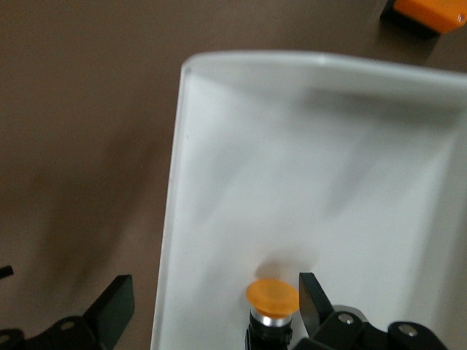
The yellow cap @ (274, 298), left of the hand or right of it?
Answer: right
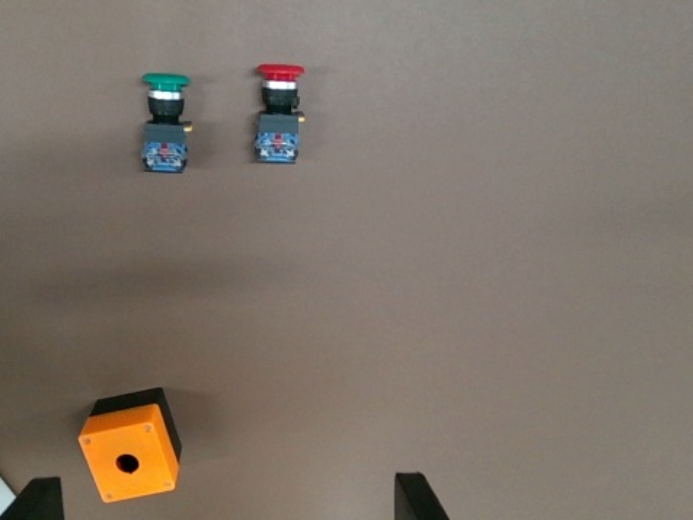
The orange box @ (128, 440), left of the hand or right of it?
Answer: left
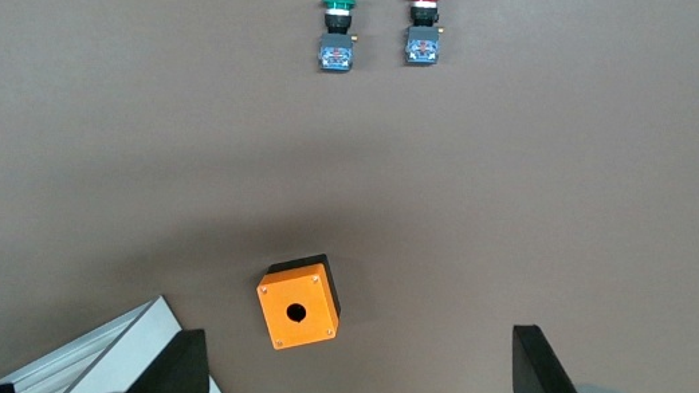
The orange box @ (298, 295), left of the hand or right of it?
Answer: left
